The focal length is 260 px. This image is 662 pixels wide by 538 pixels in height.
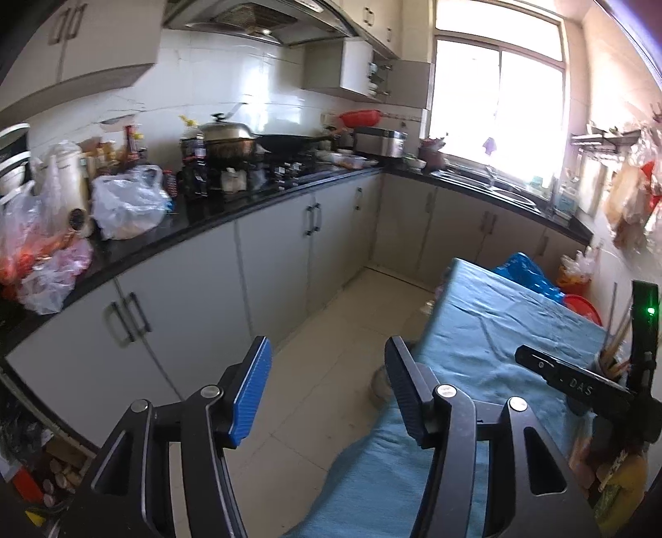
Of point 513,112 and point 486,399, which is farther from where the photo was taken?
point 513,112

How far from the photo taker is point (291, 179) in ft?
3.196

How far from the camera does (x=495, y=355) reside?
0.366 metres

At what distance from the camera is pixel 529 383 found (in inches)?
12.11

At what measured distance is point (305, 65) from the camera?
48.08 inches

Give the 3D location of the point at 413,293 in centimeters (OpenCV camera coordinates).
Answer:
(58.4, 12.2, 169.6)

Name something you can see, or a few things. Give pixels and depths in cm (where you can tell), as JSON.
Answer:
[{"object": "wok", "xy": [286, 143], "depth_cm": 108.6}, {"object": "dark utensil holder", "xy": [606, 364]}, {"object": "black counter", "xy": [232, 211], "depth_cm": 68.3}, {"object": "sink", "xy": [497, 186], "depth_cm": 151.8}, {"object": "lidded pot", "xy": [228, 137], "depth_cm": 76.7}, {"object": "blue-cloth table", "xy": [488, 323], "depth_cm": 43.6}]

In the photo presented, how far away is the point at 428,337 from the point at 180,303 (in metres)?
0.635

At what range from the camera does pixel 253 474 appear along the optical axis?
2.298ft

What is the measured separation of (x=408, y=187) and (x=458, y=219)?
375mm

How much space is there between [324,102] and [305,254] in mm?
1261

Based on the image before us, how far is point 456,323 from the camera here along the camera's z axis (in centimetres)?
43.2

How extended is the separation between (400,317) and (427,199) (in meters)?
0.753

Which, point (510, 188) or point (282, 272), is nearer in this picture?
point (282, 272)

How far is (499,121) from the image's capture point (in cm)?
138.7

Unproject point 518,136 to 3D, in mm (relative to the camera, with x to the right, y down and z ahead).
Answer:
(1477, -1086, 1346)

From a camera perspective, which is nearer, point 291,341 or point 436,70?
point 291,341

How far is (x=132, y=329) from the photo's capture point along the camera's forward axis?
50.6 cm
